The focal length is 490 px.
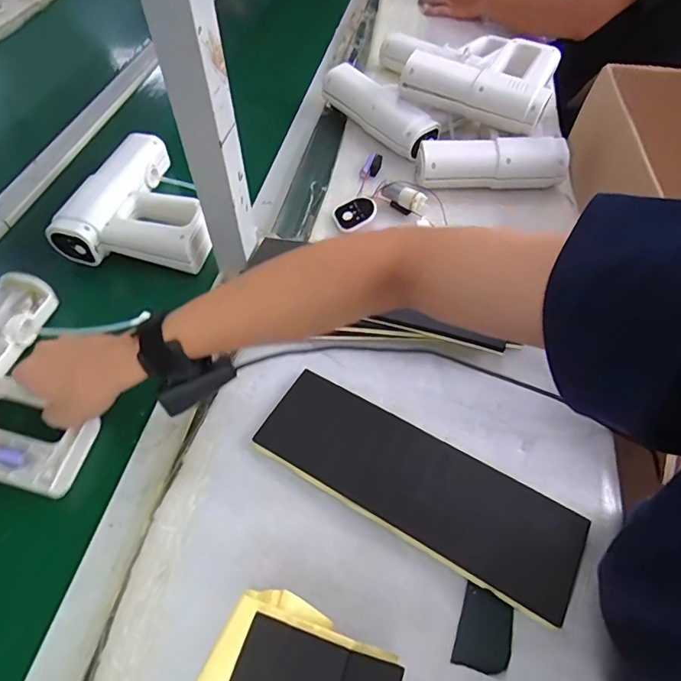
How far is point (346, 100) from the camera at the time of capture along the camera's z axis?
2.568 ft

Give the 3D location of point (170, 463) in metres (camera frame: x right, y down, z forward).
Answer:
(-0.158, 0.113, 0.469)

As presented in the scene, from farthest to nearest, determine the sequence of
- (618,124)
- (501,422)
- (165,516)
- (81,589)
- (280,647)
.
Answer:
(618,124), (501,422), (165,516), (81,589), (280,647)

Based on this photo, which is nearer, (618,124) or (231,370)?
(231,370)

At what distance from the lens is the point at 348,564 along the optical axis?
0.413m

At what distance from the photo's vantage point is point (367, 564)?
41.4cm

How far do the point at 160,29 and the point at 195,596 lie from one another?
1.441 ft

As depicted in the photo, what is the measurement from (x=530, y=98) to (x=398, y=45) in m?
0.329

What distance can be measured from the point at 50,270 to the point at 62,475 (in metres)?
0.330

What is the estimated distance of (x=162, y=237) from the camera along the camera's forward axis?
585 millimetres

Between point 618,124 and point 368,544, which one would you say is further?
point 618,124

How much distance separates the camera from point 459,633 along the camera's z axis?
394 mm

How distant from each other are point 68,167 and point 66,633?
588 millimetres

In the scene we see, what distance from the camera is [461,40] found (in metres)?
1.167

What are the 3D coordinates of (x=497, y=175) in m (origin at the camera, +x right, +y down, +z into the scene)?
(0.225, -0.237, 0.673)

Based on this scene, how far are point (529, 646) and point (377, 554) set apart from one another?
0.431 feet

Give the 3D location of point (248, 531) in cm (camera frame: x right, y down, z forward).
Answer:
(-7.4, 15.4, 41.1)

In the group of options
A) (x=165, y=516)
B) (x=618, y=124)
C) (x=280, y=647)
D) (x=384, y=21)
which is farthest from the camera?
(x=384, y=21)

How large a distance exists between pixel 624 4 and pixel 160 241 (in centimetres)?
94.1

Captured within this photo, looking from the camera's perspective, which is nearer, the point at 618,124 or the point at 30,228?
the point at 30,228

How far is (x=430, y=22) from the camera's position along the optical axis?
117.3 centimetres

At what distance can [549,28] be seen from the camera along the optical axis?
1.054 meters

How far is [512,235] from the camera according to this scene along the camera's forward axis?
322 mm
